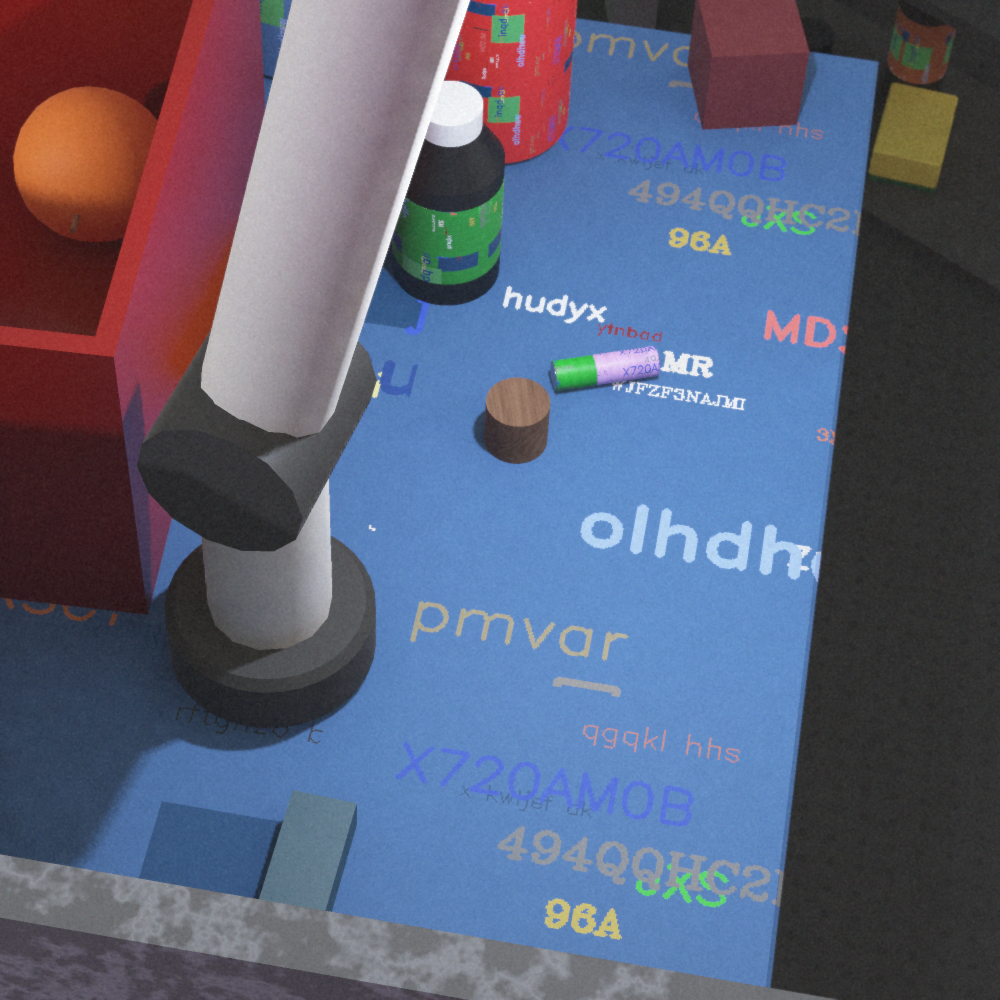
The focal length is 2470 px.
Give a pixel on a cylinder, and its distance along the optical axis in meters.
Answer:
(516, 420), 1.117 meters

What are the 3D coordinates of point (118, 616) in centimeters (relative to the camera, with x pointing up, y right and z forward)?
(-5.1, -16.6, 107.6)

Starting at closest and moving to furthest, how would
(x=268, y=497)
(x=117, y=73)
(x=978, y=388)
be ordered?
(x=268, y=497) → (x=117, y=73) → (x=978, y=388)

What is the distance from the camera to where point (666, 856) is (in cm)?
101.2

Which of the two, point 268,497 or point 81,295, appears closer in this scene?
point 268,497

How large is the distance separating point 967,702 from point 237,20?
115.7 centimetres

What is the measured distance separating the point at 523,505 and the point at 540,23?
23.8cm

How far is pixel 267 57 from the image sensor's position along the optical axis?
50.06 inches

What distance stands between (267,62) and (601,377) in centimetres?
26.4

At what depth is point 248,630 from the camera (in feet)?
3.33

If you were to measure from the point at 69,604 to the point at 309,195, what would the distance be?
335 millimetres

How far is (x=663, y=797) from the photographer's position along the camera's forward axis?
3.377ft

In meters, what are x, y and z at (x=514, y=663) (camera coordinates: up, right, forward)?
(-0.071, 0.006, 1.068)

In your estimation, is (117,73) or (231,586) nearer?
(231,586)

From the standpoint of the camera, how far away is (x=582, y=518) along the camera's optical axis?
1.12m

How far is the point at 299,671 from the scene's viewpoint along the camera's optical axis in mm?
1019

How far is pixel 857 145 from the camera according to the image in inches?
50.16

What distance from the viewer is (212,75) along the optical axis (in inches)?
42.72

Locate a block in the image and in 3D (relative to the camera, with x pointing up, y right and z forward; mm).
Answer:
[311,851], at (-141, -75, 988)
